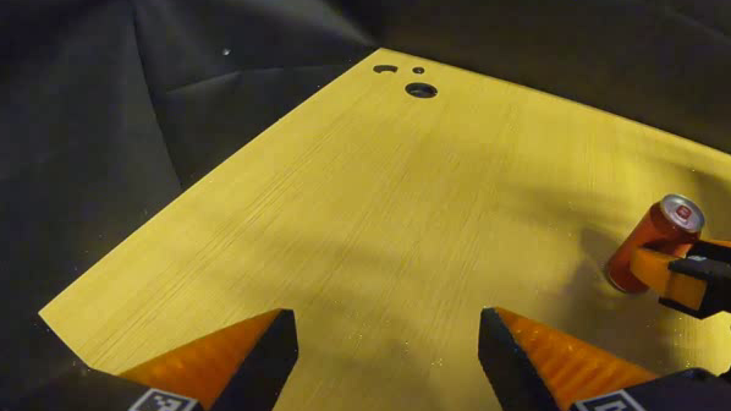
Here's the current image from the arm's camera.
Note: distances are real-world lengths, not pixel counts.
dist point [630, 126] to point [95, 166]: 39.0 in
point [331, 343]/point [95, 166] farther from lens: point [95, 166]
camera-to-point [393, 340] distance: 12.0 in
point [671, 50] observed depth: 16.7 in
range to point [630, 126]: 23.1 in
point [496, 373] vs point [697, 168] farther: point [697, 168]
